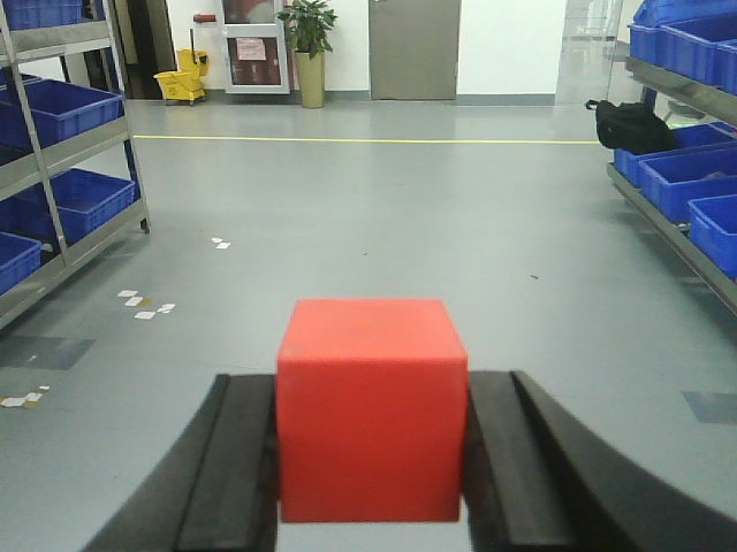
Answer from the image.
- the spot at pixel <616, 351> minus the spot at pixel <127, 482> depth (metres): 0.42
- distance from camera to the spot at pixel <189, 382> (metres): 1.69
- the spot at pixel <677, 332> distance from lens (metres): 1.85
